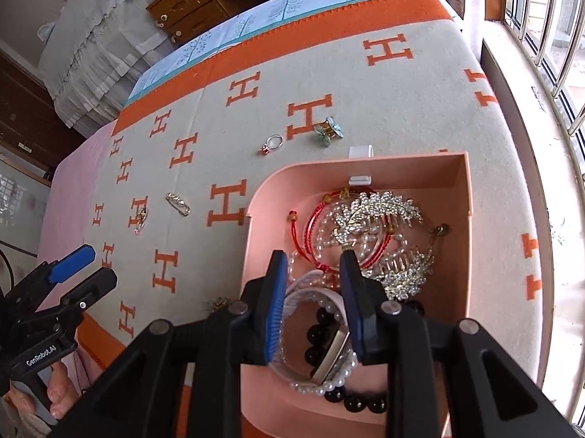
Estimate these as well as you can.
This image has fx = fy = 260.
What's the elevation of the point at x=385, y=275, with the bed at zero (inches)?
0.7

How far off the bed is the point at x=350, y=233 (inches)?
0.8

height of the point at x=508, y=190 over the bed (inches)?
0.0

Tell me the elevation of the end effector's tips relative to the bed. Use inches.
2.1

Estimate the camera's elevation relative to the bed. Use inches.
7.0

